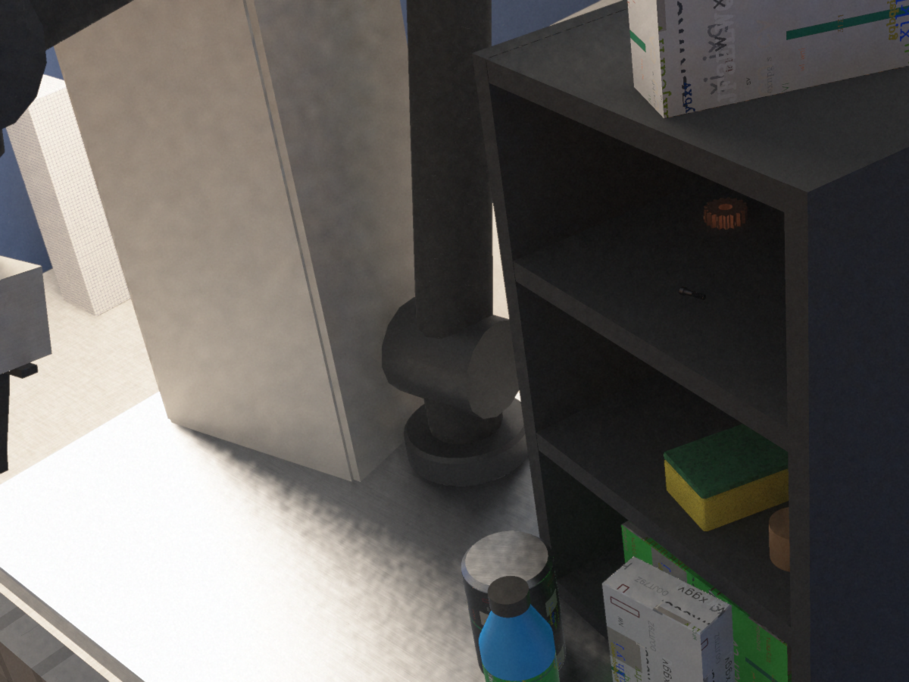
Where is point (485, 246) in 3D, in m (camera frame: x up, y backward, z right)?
(0.088, -1.267, 0.029)

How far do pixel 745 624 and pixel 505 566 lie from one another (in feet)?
0.63

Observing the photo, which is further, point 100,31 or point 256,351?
point 256,351

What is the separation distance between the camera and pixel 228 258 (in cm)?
130.4

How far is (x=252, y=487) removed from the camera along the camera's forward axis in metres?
1.39

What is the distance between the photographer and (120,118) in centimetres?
129.0

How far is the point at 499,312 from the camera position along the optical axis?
10.603 feet

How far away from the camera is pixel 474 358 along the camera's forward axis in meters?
1.27

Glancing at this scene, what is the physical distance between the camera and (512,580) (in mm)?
984

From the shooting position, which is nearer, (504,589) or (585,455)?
(504,589)

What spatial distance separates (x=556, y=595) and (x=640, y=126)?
43.2 centimetres

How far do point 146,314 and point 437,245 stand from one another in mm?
365

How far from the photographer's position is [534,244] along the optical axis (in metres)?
1.02

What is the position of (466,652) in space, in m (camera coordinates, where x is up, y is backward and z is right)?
(-0.263, -1.148, 0.010)

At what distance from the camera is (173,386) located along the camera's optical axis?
1477 mm

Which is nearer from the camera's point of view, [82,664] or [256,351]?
[82,664]

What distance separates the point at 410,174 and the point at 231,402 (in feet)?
1.02
